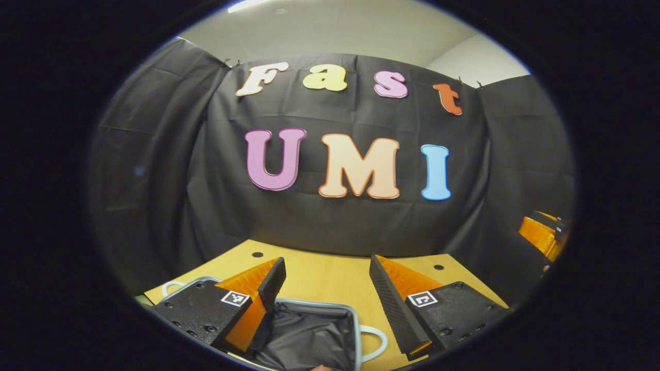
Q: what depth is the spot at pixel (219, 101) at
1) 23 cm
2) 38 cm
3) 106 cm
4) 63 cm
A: 4
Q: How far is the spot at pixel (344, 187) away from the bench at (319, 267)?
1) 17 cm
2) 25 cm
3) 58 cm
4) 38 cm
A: 4
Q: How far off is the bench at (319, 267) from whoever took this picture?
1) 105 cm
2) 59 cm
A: 2
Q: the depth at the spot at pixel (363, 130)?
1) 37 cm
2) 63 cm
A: 2
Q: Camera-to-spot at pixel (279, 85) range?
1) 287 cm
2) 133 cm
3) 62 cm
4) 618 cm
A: 3
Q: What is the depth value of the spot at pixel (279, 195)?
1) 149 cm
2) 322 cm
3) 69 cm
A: 3
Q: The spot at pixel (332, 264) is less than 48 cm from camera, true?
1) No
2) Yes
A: 1
